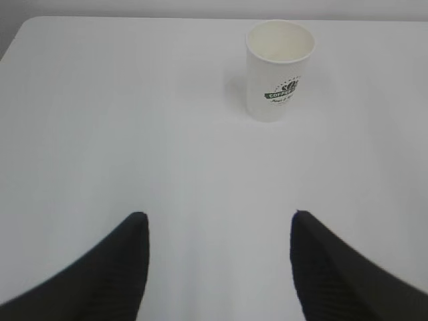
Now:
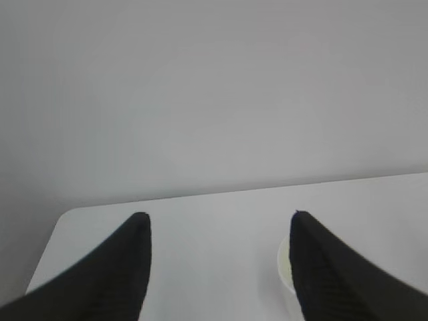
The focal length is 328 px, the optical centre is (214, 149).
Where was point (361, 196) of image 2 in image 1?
[327, 33]
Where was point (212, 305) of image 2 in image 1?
[177, 99]
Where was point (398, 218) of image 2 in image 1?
[356, 51]
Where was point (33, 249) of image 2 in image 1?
out of view
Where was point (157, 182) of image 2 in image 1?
[129, 0]
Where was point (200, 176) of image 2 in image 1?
[175, 0]
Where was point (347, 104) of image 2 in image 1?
out of view
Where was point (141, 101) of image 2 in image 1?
out of view
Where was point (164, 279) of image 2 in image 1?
[133, 78]
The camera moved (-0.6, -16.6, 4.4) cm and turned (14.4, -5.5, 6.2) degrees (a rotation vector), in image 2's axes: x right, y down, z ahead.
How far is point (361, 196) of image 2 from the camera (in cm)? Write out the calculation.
Match in image 1: (327, 33)
Lens distortion: small
Without the rotation = (327, 33) rotated by (-14.4, 5.5, -6.2) degrees = (347, 105)
Parallax in y = 105 − 196 = -91 px
Pixels from centre = 105 − 149 = -44 px
Depth = (focal length × move down − pixels from centre × move ahead) ÷ parallax = (328 × (-16.6) − (-44) × 4.4) ÷ (-91) = (-5444.8 − (-193.6)) ÷ (-91) = -5251.2 ÷ (-91) = 57.7 cm
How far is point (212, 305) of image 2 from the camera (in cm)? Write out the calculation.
Match in image 1: (177, 99)
Lens distortion: small
Without the rotation = (177, 99) rotated by (-14.4, 5.5, -6.2) degrees = (208, 184)
Parallax in y = 184 − 305 = -121 px
Pixels from centre = 184 − 149 = 35 px
Depth = (focal length × move down − pixels from centre × move ahead) ÷ parallax = (328 × (-16.6) − 35 × 4.4) ÷ (-121) = (-5444.8 − 154) ÷ (-121) = -5598.8 ÷ (-121) = 46.3 cm
